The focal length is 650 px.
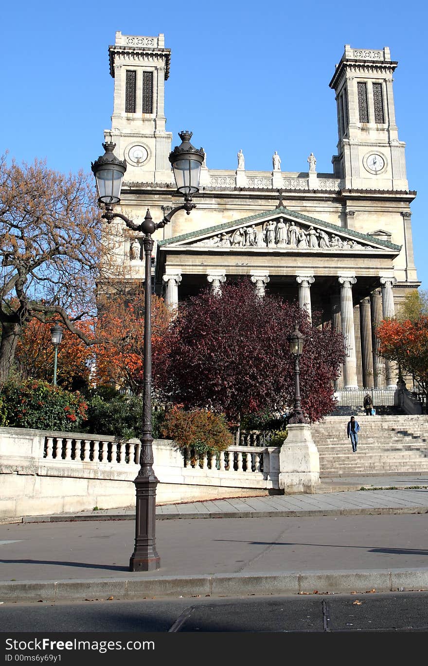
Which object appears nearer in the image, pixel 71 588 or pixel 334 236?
pixel 71 588

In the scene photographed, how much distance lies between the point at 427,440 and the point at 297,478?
13.2 metres

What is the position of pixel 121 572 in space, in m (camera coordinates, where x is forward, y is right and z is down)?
(8.77, -1.25, 3.24)

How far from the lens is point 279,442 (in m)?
23.0

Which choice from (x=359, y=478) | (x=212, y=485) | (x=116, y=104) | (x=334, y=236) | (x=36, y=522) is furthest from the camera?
(x=116, y=104)

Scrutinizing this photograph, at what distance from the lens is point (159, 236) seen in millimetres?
61469

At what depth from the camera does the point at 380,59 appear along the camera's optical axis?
66.8m

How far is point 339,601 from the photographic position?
24.0 feet

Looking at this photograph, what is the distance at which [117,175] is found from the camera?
10.8 m

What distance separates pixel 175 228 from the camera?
6034cm

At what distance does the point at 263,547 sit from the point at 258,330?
15.4m

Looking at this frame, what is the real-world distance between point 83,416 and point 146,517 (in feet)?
36.0

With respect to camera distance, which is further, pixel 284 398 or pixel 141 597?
pixel 284 398

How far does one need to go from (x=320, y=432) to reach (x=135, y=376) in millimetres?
9397

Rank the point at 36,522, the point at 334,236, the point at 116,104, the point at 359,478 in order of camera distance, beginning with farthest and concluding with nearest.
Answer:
the point at 116,104
the point at 334,236
the point at 359,478
the point at 36,522

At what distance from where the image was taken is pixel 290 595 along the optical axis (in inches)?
306

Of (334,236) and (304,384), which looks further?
(334,236)

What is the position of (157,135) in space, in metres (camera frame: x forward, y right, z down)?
(63.41, -5.50, -19.32)

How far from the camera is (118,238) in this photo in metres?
45.6

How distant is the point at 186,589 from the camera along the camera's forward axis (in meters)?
7.98

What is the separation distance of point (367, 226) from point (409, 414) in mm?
29139

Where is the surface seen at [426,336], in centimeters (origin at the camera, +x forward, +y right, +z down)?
(3981, 1309, 19)

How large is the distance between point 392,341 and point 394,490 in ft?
79.5
